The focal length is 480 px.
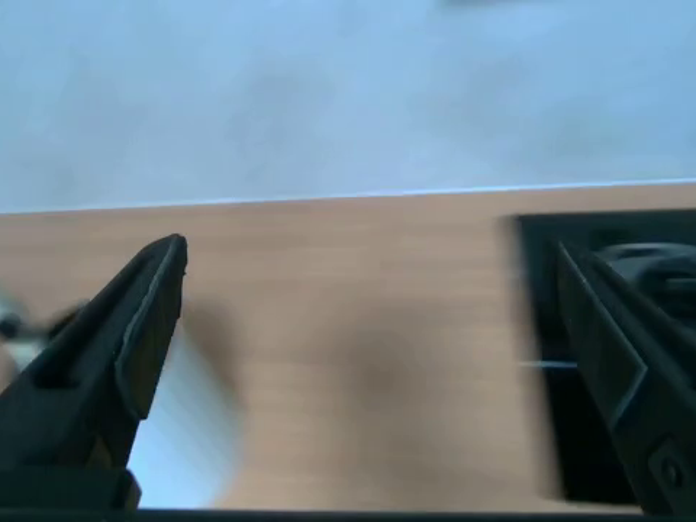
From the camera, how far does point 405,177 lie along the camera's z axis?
780 mm

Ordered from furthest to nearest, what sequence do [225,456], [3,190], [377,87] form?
1. [3,190]
2. [377,87]
3. [225,456]

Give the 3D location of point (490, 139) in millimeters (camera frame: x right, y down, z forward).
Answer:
(213, -182, 716)

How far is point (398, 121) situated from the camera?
715 millimetres

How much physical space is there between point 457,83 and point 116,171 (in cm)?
61.9

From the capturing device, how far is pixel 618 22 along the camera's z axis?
592 millimetres

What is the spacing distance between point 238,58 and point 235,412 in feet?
1.628

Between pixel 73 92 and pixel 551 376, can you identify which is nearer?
pixel 551 376

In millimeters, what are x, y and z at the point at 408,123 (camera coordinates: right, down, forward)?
(90, -208, 716)

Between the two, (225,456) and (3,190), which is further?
(3,190)

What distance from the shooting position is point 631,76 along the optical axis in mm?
632

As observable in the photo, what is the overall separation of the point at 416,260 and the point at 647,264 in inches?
12.12

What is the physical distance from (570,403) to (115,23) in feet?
2.584

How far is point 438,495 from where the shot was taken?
0.470m

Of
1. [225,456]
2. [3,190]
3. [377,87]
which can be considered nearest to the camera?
[225,456]

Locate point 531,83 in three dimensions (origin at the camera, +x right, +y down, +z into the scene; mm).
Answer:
(251, -245, 654)

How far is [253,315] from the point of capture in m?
0.700

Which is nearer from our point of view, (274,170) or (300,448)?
(300,448)

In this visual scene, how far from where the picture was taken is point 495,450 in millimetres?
498

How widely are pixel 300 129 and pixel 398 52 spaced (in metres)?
0.190

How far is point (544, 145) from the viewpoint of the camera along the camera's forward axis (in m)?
0.711

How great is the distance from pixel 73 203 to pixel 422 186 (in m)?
0.694

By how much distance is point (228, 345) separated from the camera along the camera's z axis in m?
0.663
